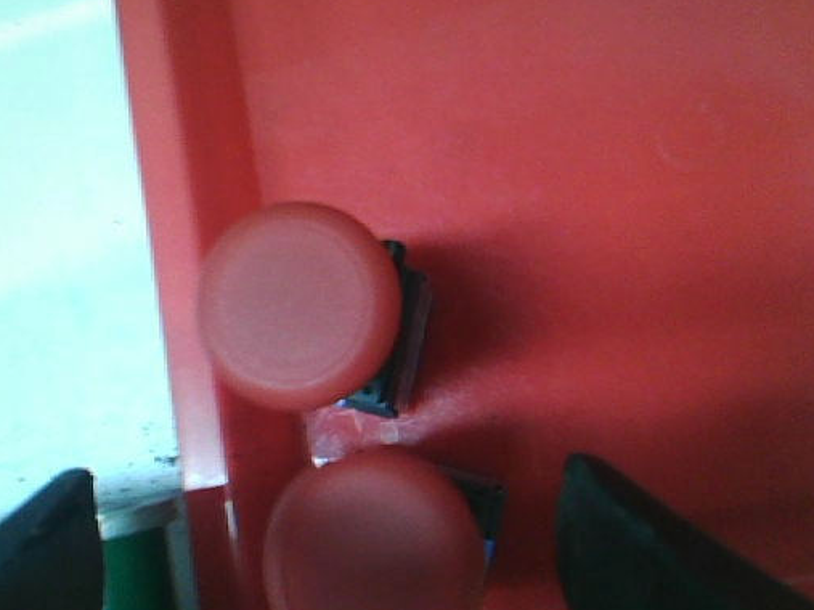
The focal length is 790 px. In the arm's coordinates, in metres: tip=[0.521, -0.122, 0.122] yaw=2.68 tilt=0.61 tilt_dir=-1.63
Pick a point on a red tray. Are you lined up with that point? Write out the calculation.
Red tray: pixel (591, 132)
Going straight down, the gripper lands at: (374, 515)
Offset right in the image ≈ 0.045 m
Offset up in the image ≈ 0.094 m
Image right, in the arm's axes = (cos(yaw), sin(yaw)) = (cos(2.68), sin(2.68)) = (-0.895, 0.445)
Image up, in the arm's axes = (-sin(yaw), cos(yaw)) = (-0.445, -0.895)
Move = offset right × image right + offset up × image up = 0.045 × (-0.895, 0.445) + 0.094 × (-0.445, -0.895) = (-0.082, -0.064) m
Goal = tip + move = (0.521, -0.122) + (-0.082, -0.064) = (0.439, -0.186) m
Distance to move = √((-0.082)² + (-0.064)²) = 0.104 m
Lined up (within 0.02 m)? 0.104 ≥ 0.02, so no
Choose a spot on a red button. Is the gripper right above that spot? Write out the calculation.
Red button: pixel (299, 281)
Going straight down, the gripper lands at: (374, 515)
Offset right in the image ≈ -0.012 m
Offset up in the image ≈ 0.041 m
Image right, in the arm's axes = (cos(yaw), sin(yaw)) = (cos(2.68), sin(2.68)) = (-0.895, 0.445)
Image up, in the arm's axes = (-sin(yaw), cos(yaw)) = (-0.445, -0.895)
Move = offset right × image right + offset up × image up = -0.012 × (-0.895, 0.445) + 0.041 × (-0.445, -0.895) = (-0.008, -0.042) m
Goal = tip + move = (0.521, -0.122) + (-0.008, -0.042) = (0.513, -0.164) m
Distance to move = √((-0.008)² + (-0.042)²) = 0.043 m
Lined up (within 0.02 m)? 0.043 ≥ 0.02, so no
